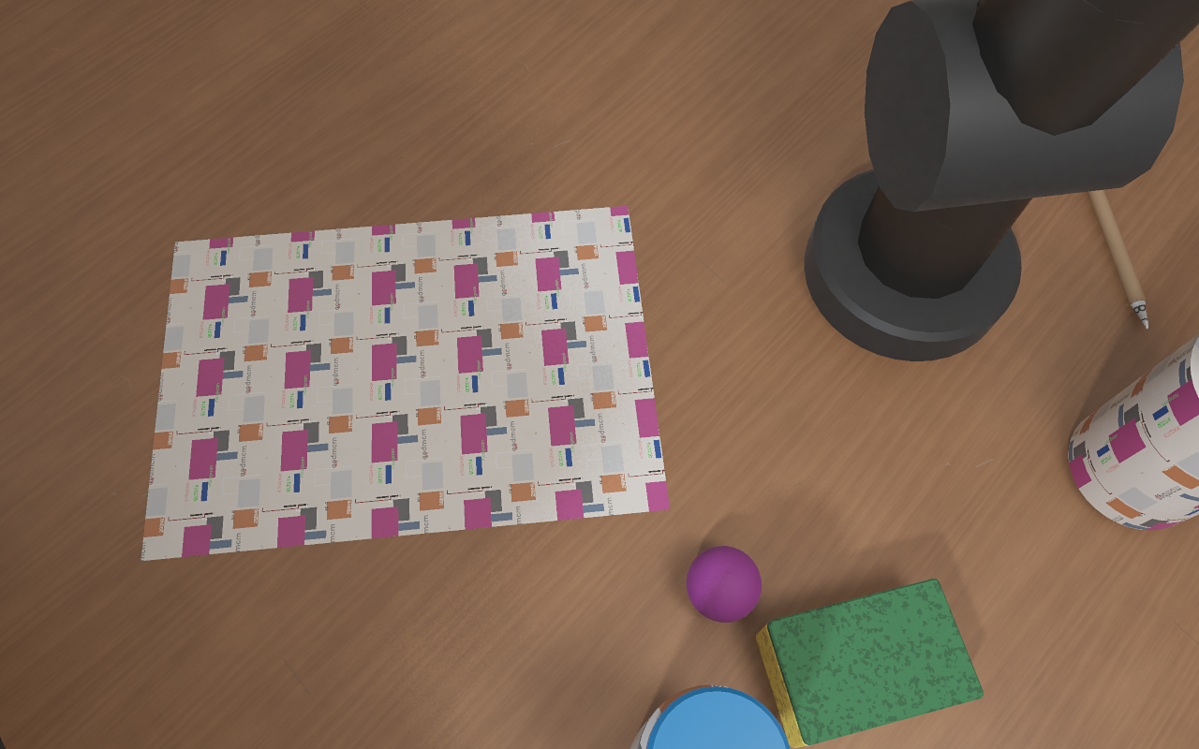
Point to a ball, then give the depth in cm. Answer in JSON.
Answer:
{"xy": [723, 583], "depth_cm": 46.4}

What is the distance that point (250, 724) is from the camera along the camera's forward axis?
0.470 m

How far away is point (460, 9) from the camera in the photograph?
26.71 inches

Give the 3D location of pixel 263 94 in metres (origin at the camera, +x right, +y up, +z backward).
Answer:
(-0.238, 0.199, -0.643)

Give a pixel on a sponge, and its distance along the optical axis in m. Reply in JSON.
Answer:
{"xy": [866, 663], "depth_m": 0.446}

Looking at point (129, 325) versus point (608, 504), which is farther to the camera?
point (129, 325)

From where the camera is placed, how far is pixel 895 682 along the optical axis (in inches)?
17.44

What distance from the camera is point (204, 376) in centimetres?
55.2

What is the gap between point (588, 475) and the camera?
0.528 meters

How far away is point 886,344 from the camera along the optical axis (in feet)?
1.784

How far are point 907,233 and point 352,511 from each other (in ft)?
1.138

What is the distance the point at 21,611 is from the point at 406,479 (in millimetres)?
216

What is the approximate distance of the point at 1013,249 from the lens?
554 mm

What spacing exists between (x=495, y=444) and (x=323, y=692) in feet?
0.532

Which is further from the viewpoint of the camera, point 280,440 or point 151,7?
point 151,7

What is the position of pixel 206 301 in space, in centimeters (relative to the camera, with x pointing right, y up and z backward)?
(-24.8, 4.6, -57.3)

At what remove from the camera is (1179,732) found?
1.551ft

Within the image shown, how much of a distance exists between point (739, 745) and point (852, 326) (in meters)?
0.284

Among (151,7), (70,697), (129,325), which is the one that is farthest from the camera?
(151,7)
